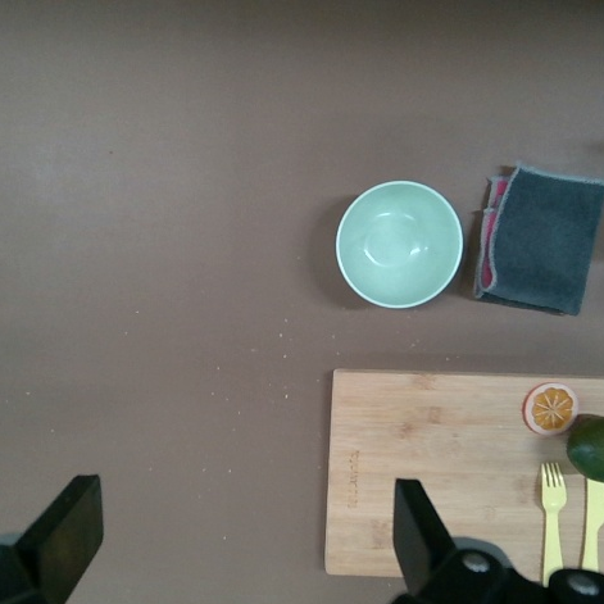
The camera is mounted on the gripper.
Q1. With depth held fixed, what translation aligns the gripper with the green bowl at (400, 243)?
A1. 13 centimetres to the right / 9 centimetres up

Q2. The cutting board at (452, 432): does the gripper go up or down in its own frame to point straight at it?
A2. down

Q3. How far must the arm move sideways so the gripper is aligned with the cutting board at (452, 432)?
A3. 19 centimetres to the right

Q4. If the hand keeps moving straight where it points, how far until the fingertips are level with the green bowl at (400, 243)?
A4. 36 centimetres

